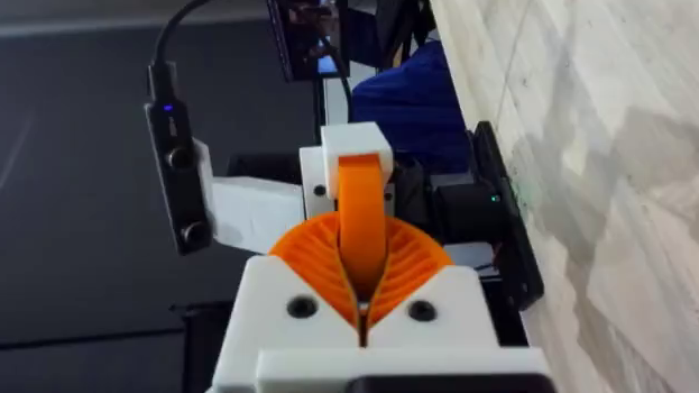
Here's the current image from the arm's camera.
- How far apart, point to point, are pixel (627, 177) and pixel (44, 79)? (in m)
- approx. 3.12 m
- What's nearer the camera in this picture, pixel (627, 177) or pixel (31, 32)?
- pixel (627, 177)
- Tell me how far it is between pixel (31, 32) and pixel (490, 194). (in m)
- approx. 3.31 m
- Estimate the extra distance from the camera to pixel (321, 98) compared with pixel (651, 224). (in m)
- approx. 2.56 m
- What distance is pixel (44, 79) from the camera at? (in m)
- approx. 2.51 m
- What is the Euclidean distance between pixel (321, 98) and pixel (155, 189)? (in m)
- approx. 1.21 m
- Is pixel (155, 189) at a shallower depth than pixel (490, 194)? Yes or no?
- no
